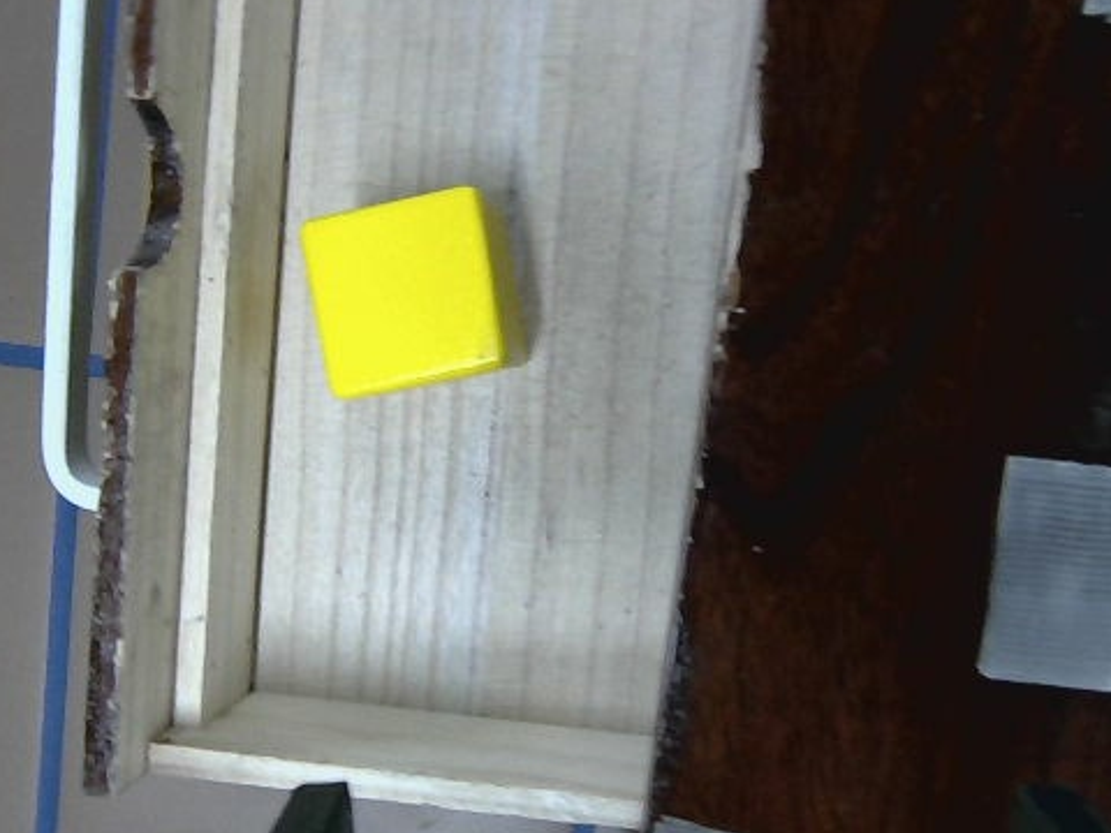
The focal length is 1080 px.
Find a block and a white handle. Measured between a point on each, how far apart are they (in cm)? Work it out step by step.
Block: pixel (408, 276), depth ≈ 28.4 cm
White handle: pixel (68, 299), depth ≈ 30.8 cm
Difference in the image plane ≈ 10.1 cm
Depth difference = 30.8 − 28.4 = 2.4 cm
Straight-line distance = √(difference in the image plane² + depth difference²) = √(10.1² + 2.4²) = 10.4 cm
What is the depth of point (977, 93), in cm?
23.6
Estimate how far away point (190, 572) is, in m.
0.310
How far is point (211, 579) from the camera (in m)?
0.315
